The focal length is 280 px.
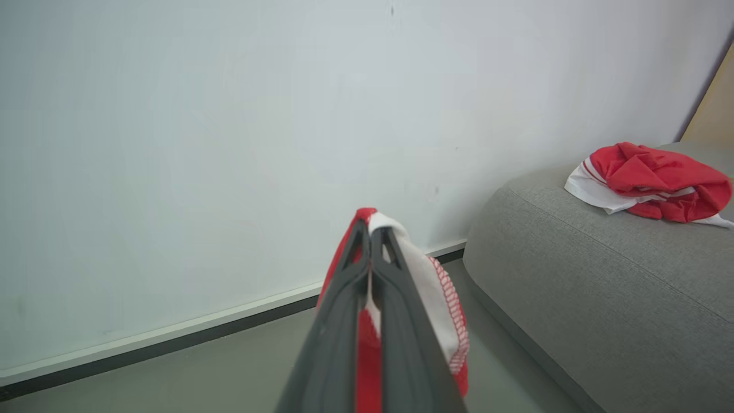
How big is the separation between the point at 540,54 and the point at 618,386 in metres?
0.62

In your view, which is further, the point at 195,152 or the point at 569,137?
the point at 569,137

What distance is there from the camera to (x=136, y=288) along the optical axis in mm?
447

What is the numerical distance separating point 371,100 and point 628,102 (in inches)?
34.64

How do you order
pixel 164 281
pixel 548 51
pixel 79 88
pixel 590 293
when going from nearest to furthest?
1. pixel 79 88
2. pixel 590 293
3. pixel 164 281
4. pixel 548 51

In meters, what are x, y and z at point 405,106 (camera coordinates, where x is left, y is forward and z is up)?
(-0.067, 0.503, 0.205)

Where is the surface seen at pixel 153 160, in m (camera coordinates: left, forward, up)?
(0.297, 0.372, 0.082)

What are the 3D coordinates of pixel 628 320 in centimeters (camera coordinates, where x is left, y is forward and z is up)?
(-35.5, 36.4, -13.8)

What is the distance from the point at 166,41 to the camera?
317 millimetres

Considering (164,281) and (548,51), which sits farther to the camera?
(548,51)

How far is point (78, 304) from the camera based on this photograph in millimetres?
415

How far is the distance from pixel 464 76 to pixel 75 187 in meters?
0.64

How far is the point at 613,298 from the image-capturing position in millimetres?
379

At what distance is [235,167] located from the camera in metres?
0.43

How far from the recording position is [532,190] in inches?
20.17

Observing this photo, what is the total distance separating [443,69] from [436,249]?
1.430 ft

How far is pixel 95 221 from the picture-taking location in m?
0.37

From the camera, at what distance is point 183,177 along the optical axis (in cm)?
39.9

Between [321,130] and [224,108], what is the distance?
0.15m

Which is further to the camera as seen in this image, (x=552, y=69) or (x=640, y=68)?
(x=640, y=68)

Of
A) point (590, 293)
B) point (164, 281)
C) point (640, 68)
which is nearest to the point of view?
point (590, 293)

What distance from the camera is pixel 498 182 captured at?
28.53 inches

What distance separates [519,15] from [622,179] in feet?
1.17
